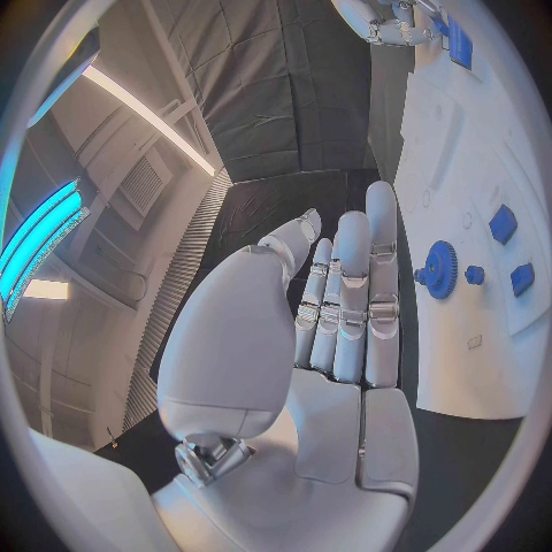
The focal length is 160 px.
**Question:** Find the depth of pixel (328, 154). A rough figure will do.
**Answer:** Roughly 100 centimeters.

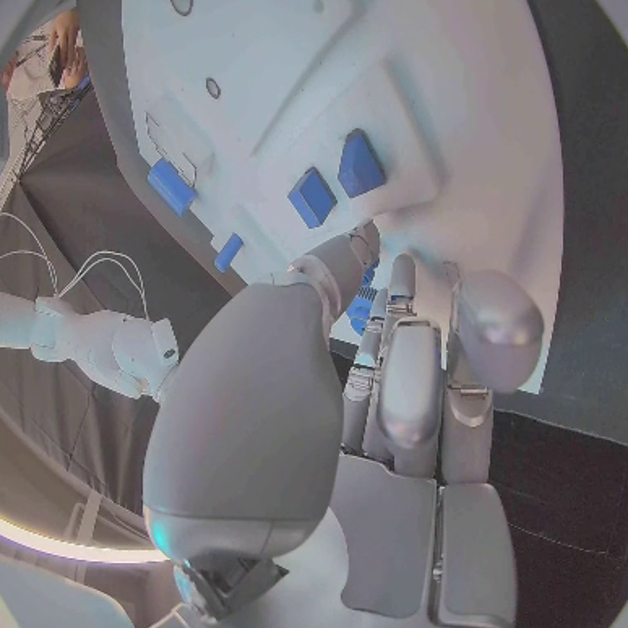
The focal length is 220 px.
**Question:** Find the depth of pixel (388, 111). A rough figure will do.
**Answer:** Roughly 7 centimeters.

